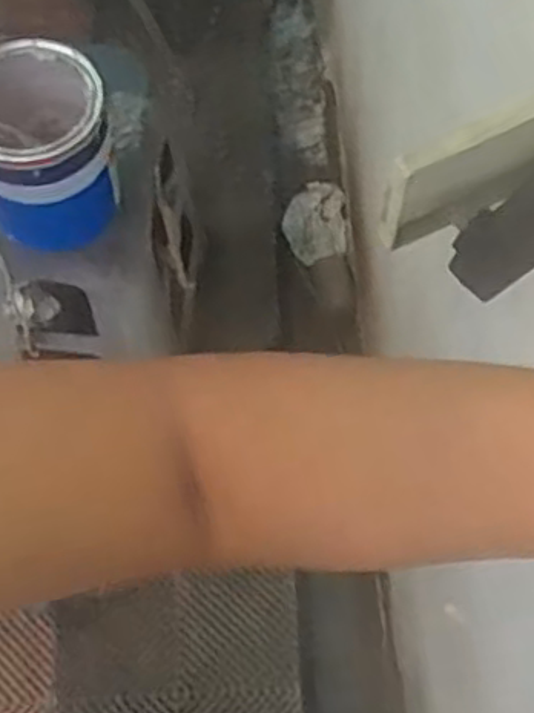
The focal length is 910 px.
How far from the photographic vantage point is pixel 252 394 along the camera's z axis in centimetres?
35.8

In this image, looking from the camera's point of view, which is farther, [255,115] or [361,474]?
[255,115]

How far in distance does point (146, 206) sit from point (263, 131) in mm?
697

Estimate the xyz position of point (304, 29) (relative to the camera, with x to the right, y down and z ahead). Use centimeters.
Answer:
(9.6, -83.9, 228.4)

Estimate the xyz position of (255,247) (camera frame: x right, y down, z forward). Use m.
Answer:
(-0.024, -0.229, 1.894)

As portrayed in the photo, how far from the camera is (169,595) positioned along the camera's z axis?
59.94 inches

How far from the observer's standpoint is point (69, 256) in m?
1.157

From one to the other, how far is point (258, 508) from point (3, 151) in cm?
74.6

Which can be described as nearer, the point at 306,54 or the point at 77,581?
the point at 77,581

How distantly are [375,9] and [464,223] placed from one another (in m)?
1.277

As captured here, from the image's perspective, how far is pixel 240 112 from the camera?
6.103 feet

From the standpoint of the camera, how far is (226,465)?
0.357 metres

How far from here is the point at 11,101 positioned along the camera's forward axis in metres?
1.090

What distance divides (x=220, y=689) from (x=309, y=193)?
105.9 centimetres

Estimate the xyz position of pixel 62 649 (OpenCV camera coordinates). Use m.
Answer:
(-0.326, 0.465, 1.487)

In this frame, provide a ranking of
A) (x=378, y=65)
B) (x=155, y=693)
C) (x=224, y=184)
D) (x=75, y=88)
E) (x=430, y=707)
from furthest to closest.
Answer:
(x=224, y=184) > (x=378, y=65) > (x=155, y=693) > (x=430, y=707) > (x=75, y=88)

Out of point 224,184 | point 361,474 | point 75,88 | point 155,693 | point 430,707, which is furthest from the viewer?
point 224,184

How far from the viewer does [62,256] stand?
1.156 meters

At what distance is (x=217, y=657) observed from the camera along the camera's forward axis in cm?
151.6

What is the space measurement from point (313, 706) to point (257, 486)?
1474 millimetres

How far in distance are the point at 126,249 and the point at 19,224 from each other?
13.9 centimetres

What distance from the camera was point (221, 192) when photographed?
1.905 metres

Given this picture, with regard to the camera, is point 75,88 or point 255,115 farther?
point 255,115
